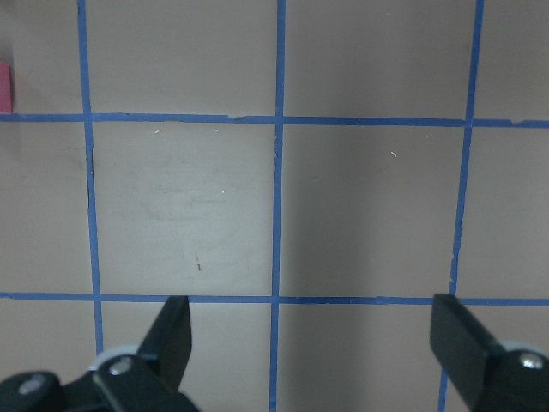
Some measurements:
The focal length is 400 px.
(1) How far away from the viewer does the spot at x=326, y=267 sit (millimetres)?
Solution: 536 mm.
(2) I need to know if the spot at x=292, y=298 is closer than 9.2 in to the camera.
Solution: No.
